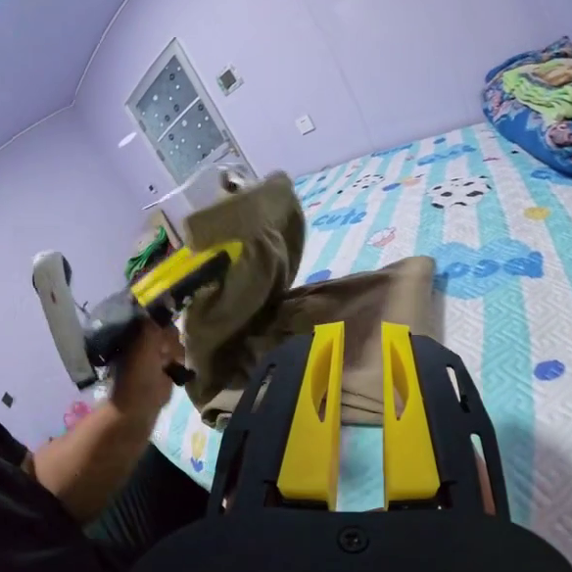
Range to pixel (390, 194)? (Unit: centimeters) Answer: 81.4 centimeters
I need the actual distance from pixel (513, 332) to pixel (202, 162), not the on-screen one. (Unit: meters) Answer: 2.436 meters
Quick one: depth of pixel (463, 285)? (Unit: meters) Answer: 0.361 meters
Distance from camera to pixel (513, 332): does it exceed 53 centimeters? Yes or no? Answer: no
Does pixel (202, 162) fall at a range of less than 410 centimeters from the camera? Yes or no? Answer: yes
